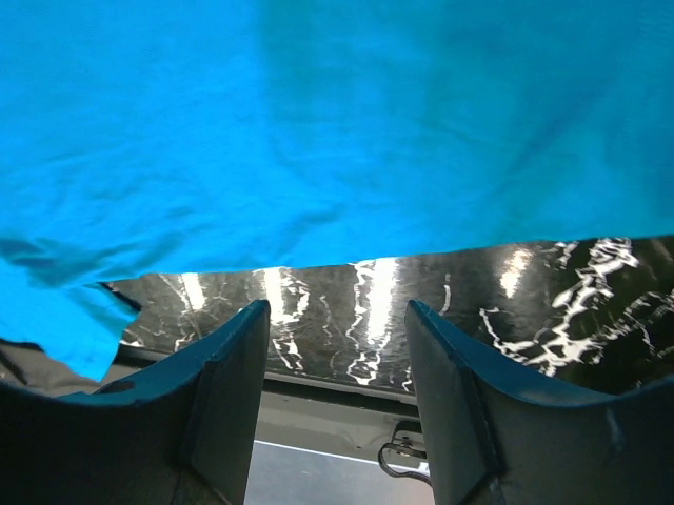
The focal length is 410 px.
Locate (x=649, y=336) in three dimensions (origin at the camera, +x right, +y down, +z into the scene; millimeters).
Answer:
(194, 50, 256)

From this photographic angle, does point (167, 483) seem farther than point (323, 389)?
No

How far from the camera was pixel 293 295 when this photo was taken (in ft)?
0.929

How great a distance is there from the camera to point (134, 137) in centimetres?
20.9

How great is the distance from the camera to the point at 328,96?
0.180 meters

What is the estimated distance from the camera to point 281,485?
1.920 ft

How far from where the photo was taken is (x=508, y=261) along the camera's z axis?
232 millimetres

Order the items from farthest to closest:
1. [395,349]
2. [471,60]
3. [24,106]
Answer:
[395,349] > [24,106] > [471,60]

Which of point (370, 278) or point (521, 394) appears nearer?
point (521, 394)

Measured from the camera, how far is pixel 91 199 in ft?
0.806

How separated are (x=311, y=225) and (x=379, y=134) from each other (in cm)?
6.6

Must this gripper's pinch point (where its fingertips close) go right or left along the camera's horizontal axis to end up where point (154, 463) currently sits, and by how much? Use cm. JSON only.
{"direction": "left", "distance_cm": 2.6}

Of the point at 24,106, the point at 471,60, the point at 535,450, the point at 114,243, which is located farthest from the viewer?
the point at 114,243

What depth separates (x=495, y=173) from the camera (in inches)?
7.55

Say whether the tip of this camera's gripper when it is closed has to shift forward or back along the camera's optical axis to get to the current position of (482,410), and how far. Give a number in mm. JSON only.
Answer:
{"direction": "back", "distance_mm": 77}

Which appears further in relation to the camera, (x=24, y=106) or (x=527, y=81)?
(x=24, y=106)

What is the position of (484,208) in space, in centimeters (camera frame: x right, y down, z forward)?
(7.2, -2.4, 20.5)

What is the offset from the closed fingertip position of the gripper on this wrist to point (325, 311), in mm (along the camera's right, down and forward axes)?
(-9, 19, 142)

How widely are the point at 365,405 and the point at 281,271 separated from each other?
7.06 inches

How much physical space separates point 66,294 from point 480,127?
1.063 feet

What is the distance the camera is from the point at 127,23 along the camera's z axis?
0.168 meters

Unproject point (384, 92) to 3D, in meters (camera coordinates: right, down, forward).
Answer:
(0.019, -0.070, 0.175)

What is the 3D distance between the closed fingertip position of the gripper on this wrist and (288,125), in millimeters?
95

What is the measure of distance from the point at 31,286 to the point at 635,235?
401mm

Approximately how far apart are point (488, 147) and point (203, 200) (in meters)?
0.152

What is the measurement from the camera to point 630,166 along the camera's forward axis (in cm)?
17.8

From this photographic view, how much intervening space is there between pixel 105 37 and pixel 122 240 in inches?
5.17
